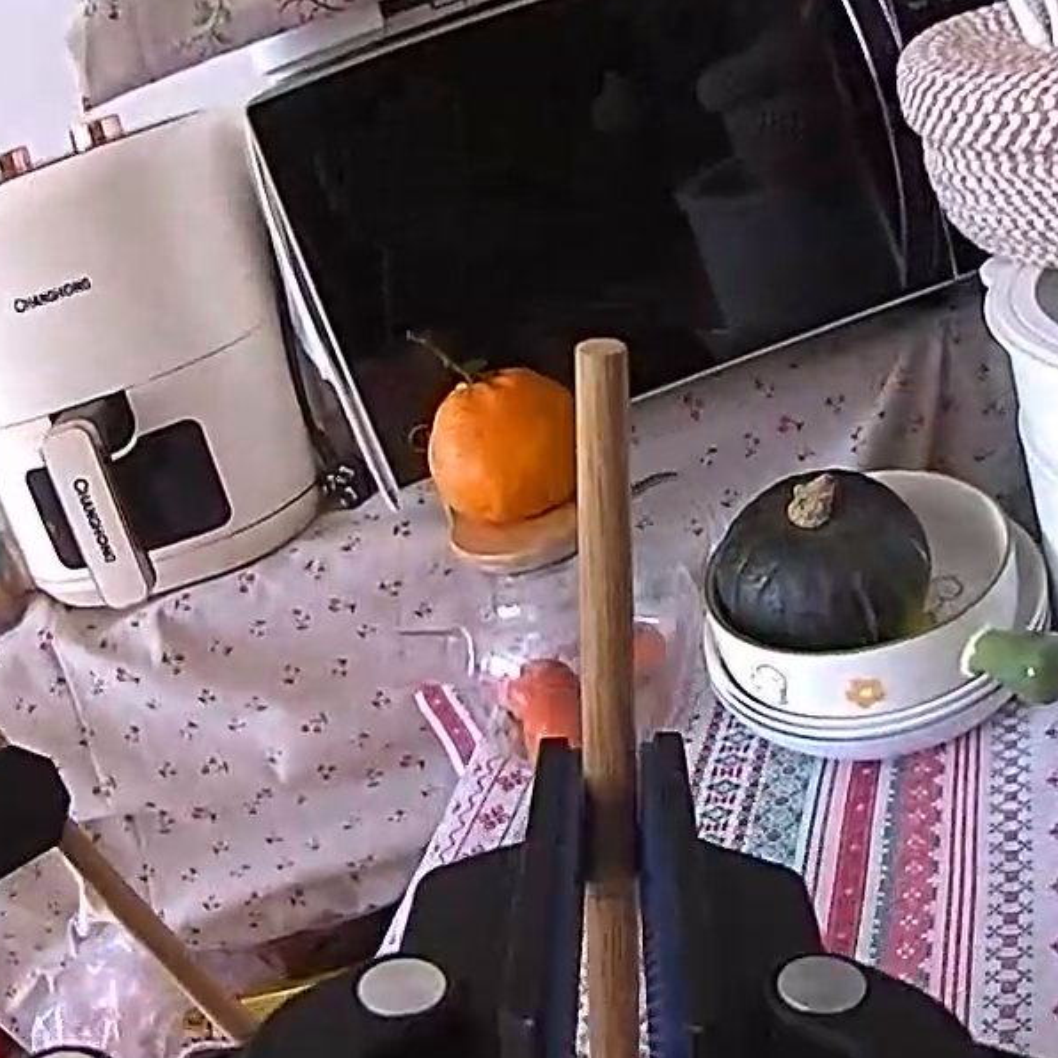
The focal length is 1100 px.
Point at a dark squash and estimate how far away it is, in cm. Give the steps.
Position in the image: (824, 561)
Endpoints: (710, 561), (931, 561)
Size in pixels = 931 − 710 = 221 px
Actual size ≈ 10.2 cm
Depth = focal length × actual size ÷ size in pixels = 1100 × 10.2 ÷ 221 = 50.8 cm
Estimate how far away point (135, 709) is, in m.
0.67
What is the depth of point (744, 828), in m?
0.48
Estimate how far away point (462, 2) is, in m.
0.54
